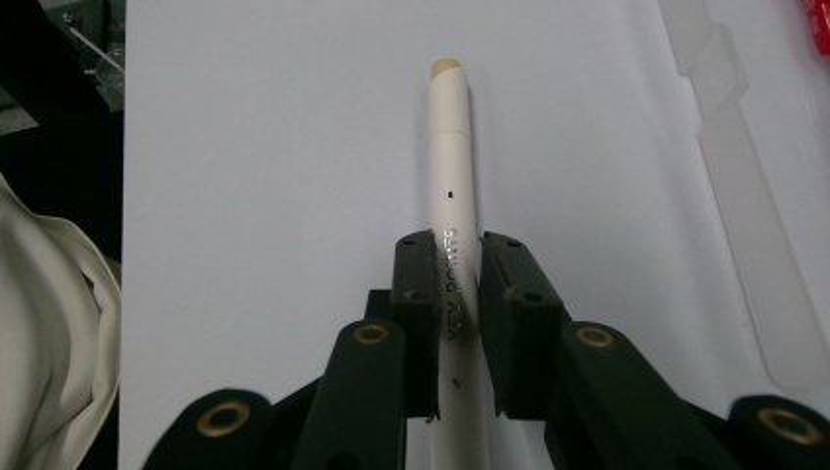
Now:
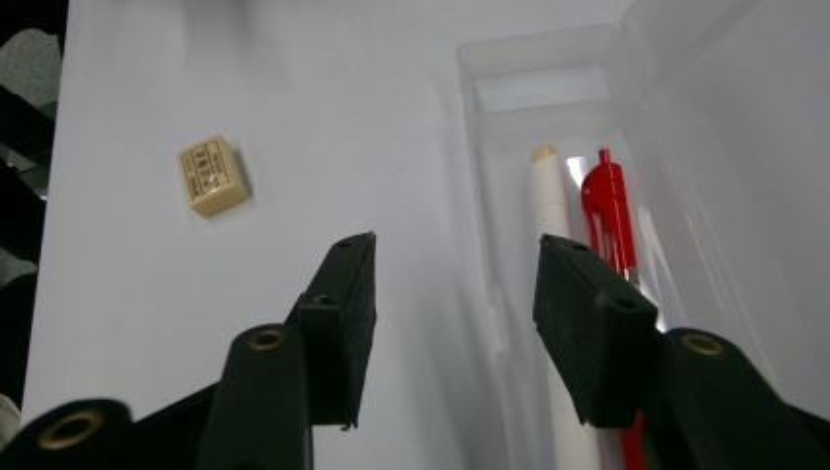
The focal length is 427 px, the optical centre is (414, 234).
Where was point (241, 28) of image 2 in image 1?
out of view
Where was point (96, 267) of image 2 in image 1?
[192, 35]
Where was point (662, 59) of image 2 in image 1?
out of view
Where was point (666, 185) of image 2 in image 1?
out of view
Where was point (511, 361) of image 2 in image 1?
[712, 133]
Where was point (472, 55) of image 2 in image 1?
out of view
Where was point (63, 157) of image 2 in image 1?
out of view
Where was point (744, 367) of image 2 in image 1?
on the gripper
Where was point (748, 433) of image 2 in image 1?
on the gripper
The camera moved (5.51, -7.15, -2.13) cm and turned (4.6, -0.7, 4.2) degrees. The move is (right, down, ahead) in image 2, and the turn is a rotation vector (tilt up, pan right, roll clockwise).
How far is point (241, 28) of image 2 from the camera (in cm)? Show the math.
Same point in image 1: out of view, so can't triangulate
Estimated depth ≈ 25.1 cm
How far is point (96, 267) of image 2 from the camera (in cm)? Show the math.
Same point in image 1: (192, 35)
Lens distortion: small
Corrected for the turn = (192, 35) rotated by (-4.6, 0.7, -4.2) degrees = (193, 92)
Parallax in y = 92 − 267 = -175 px
Pixels from centre = 92 − 234 = -142 px
Depth = (focal length × move down − pixels from centre × move ahead) / parallax = (427 × (-7.15) − (-142) × (-2.13)) / (-175) = (-3053.05 − 302.46) / (-175) = -3355.51 / (-175) = 19.2 cm
